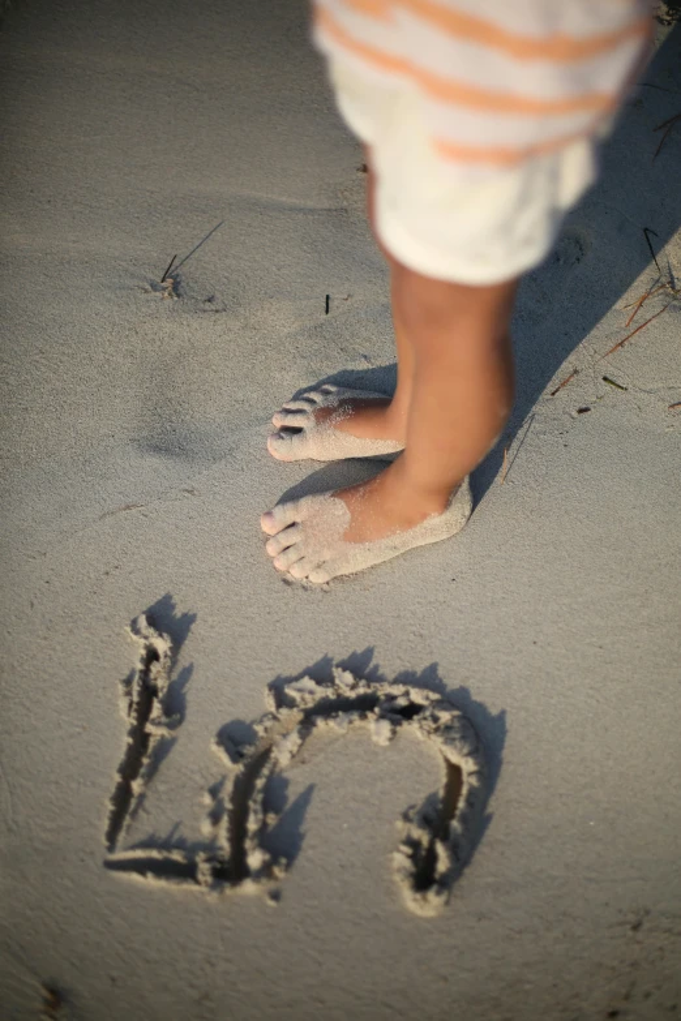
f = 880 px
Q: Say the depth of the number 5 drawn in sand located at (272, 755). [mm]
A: 683mm, roughly.
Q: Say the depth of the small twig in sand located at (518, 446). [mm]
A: 833mm, roughly.
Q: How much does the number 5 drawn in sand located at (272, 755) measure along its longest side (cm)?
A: 28.1cm, roughly.
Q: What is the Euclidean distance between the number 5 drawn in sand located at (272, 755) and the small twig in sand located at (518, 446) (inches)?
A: It's about 14.5in.
